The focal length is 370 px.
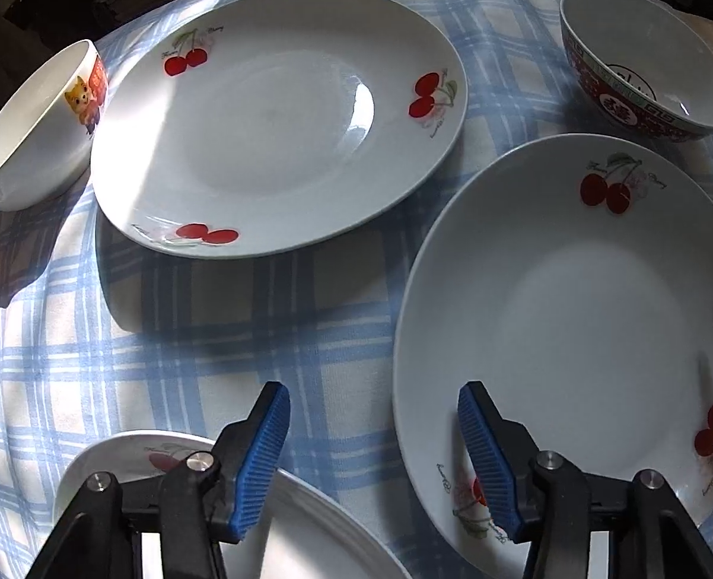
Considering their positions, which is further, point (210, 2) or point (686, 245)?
point (210, 2)

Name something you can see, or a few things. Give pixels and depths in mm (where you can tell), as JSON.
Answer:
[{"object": "large white cherry-print plate", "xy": [576, 325], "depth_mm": 135}, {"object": "cartoon cat", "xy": [83, 100]}, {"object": "red patterned bowl", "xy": [647, 64], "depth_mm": 145}]

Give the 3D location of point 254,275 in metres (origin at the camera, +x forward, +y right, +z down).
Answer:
(0.154, -0.044, -0.006)

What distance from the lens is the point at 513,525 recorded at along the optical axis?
61 mm

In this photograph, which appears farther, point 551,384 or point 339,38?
point 339,38

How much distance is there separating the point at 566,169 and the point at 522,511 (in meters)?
0.130

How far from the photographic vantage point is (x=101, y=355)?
156 millimetres

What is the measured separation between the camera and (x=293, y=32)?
0.185m

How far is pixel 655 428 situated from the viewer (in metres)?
0.119

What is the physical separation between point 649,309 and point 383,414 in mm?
133

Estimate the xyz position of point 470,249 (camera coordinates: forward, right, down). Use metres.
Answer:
(0.129, 0.041, -0.015)

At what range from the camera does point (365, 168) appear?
0.160 m

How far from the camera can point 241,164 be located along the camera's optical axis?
167 millimetres

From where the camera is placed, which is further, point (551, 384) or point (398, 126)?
point (398, 126)

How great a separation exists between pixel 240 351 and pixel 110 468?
8.2 centimetres

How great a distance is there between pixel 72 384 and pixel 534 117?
0.284 metres

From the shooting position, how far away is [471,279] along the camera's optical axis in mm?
134

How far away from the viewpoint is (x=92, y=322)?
16.0 centimetres
